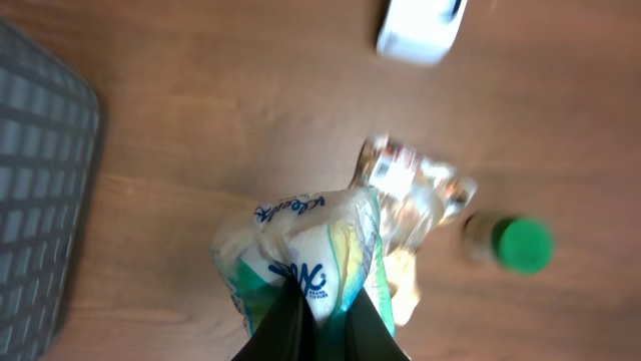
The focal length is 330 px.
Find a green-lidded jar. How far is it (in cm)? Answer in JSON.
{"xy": [508, 240], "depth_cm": 37.1}
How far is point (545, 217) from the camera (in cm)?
46.7
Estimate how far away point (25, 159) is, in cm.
26.8
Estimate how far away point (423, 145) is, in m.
0.453
